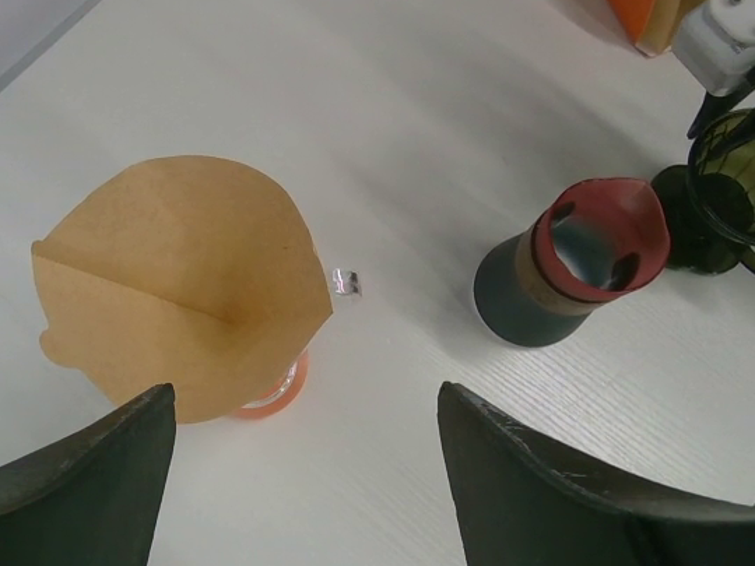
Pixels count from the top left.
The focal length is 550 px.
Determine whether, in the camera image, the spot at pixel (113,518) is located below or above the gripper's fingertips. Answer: below
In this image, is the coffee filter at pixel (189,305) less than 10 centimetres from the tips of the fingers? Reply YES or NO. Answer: NO
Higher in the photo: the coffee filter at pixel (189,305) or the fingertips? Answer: the coffee filter at pixel (189,305)
